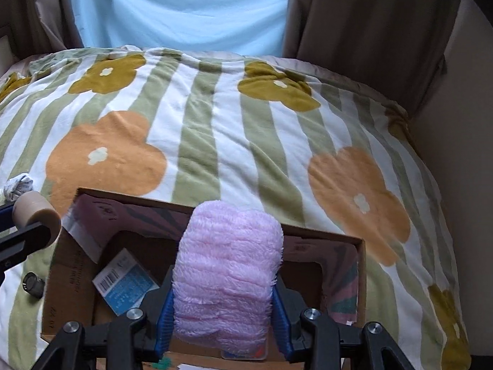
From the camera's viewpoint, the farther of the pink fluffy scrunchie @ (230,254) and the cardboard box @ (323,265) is the cardboard box.
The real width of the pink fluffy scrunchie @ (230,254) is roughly 4.7 cm.
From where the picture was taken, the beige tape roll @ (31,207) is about 10.1 cm away.
